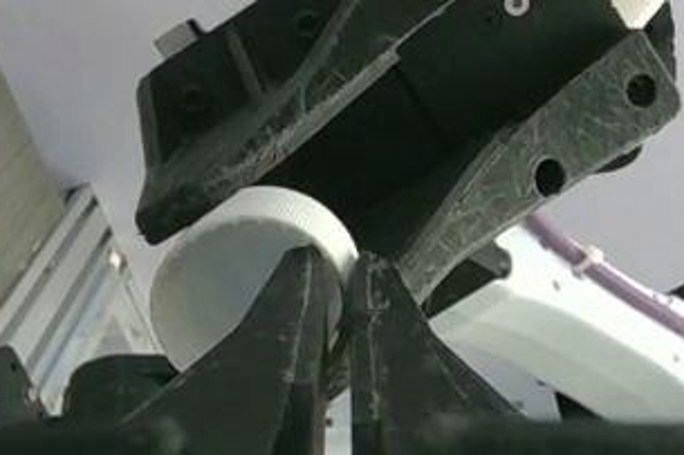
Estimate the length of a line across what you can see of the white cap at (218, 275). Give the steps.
True size ≈ 3.2 cm
Endpoints: (152, 310), (335, 216)
Size in pixels = sqrt((335 - 152)^2 + (310 - 216)^2) = 206 px
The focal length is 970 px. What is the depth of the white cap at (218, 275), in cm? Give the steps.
Distance from the camera = focal length * true size / size in pixels = 970 * 3.2 / 206 = 15.1 cm
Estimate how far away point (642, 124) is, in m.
0.218
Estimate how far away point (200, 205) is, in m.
0.155
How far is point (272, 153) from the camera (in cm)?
16.5
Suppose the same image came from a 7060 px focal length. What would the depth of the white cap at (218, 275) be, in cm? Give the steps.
Distance from the camera = focal length * true size / size in pixels = 7060 * 3.2 / 206 = 109.7 cm
